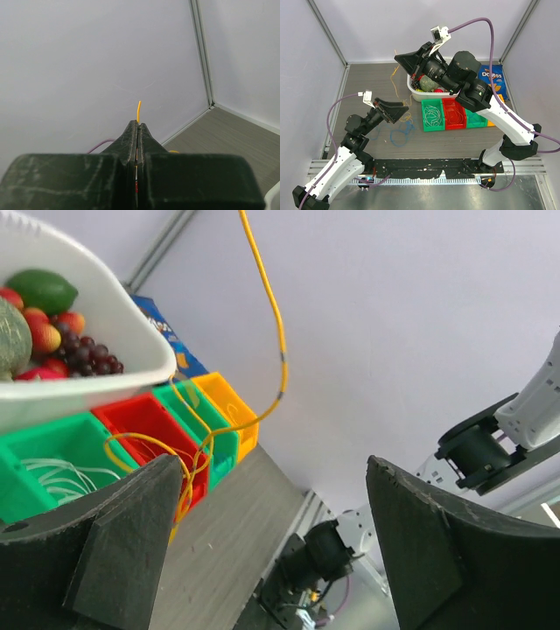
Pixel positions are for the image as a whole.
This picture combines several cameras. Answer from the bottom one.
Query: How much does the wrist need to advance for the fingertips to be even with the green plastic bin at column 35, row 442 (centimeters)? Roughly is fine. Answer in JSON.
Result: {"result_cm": 13}
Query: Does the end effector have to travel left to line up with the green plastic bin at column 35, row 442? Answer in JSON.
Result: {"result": true}
